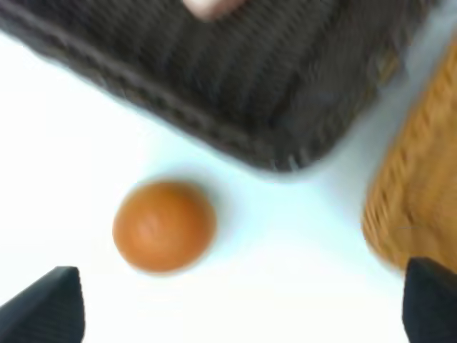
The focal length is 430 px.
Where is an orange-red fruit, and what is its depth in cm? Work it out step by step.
Location: (164, 228)
Edge pixels: (113, 227), (214, 227)
Apparent size = 214 − 113 = 101 px
Real size ≈ 6.3 cm
Distance from the camera = focal length × real size / apparent size = 430 × 6.3 / 101 = 26.8 cm
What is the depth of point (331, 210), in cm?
31.9
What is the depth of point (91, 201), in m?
0.319
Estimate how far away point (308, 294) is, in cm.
31.9
